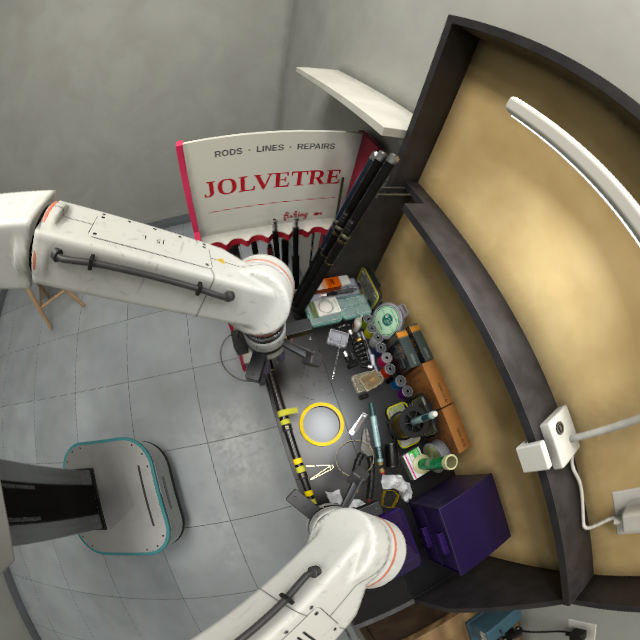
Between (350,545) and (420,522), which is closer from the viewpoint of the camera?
(350,545)

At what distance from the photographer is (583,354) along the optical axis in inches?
9.01

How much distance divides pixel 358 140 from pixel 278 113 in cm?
107.4

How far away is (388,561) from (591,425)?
0.306 metres

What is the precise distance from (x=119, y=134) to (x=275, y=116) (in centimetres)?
92.7

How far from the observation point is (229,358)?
1339 mm

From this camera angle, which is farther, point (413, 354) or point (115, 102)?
point (115, 102)

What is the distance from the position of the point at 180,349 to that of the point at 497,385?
139.0 cm

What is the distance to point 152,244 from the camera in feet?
0.728

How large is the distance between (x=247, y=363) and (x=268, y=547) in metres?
0.901

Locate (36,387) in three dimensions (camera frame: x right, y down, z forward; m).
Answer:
(-1.736, 0.413, 0.997)

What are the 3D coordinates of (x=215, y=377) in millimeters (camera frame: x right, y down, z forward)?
(-520, 286, 1279)

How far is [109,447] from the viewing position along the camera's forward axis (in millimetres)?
794

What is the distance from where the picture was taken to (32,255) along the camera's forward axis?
13.6 centimetres

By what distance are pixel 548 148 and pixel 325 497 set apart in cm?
67.4

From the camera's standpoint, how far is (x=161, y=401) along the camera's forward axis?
116.6 centimetres

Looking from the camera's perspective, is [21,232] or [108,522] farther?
[108,522]

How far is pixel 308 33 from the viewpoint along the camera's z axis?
0.691 meters

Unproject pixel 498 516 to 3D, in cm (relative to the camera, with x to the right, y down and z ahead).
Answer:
(34.3, 37.7, 35.2)

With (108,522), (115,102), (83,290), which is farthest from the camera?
(115,102)

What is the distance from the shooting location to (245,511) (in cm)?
99.1

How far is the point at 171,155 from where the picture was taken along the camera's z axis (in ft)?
4.172

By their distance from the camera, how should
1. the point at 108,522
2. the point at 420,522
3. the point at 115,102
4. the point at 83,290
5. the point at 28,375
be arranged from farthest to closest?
the point at 28,375
the point at 115,102
the point at 108,522
the point at 420,522
the point at 83,290
